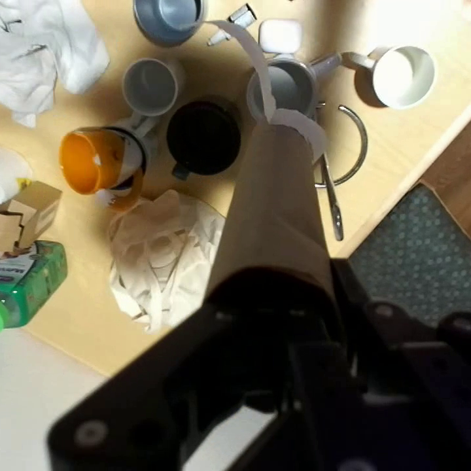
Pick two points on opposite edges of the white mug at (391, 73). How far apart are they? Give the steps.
Real span ≈ 7.7 cm
Opposite edges: (390, 47), (394, 108)
Span in pixels = √((394 − 390)² + (108 − 47)²) = 61 px
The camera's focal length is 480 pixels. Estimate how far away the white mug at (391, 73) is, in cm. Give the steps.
Depth = focal length × real span / span in pixels = 480 × 7.7 / 61 = 60.6 cm
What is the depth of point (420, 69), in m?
0.617
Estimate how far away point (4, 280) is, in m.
0.726
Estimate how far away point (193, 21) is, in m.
0.647
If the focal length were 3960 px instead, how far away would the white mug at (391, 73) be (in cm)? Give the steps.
Depth = focal length × real span / span in pixels = 3960 × 7.7 / 61 = 499.9 cm
